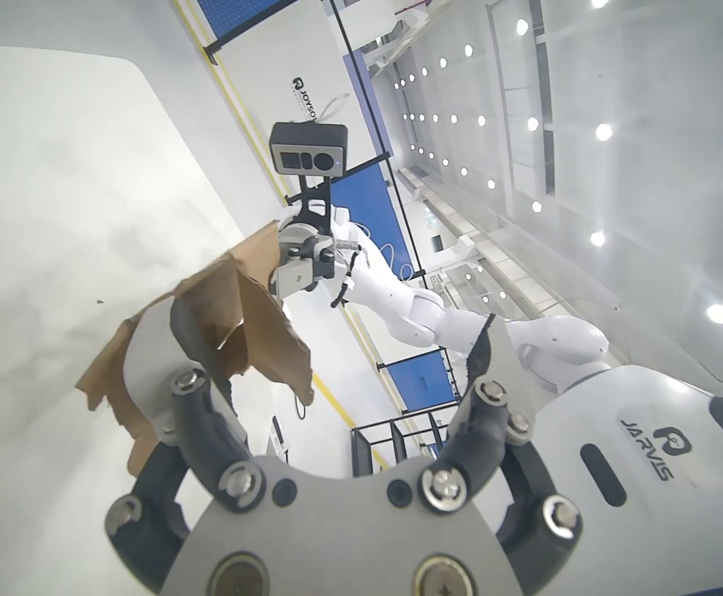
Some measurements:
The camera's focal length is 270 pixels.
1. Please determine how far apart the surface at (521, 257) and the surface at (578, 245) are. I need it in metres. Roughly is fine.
The distance is about 1.2 metres.
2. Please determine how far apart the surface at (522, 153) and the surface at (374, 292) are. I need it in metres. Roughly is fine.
The distance is about 5.7 metres.
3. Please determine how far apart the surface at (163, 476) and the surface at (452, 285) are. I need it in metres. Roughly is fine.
The distance is about 6.8 metres.
